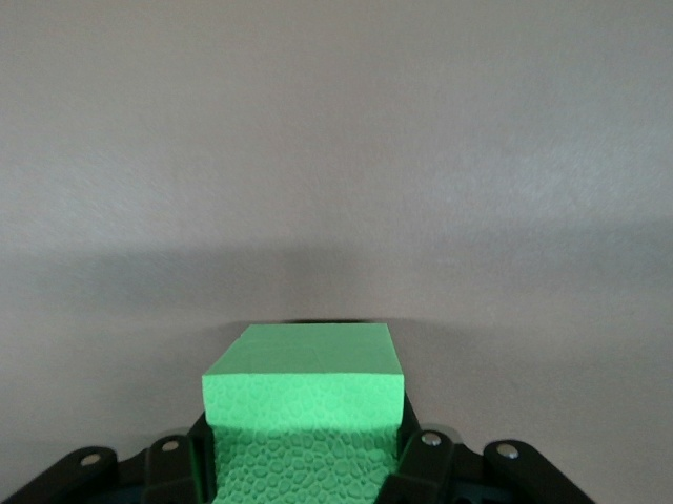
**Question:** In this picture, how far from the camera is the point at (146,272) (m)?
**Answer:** Roughly 0.200 meters

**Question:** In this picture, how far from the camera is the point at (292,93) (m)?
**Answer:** Roughly 0.191 meters

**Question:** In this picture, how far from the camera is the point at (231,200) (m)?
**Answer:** Roughly 0.196 meters

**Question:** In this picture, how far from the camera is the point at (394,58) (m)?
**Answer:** Roughly 0.187 meters

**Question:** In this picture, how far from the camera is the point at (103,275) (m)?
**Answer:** Roughly 0.202 meters

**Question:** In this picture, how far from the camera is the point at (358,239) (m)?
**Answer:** Roughly 0.193 meters

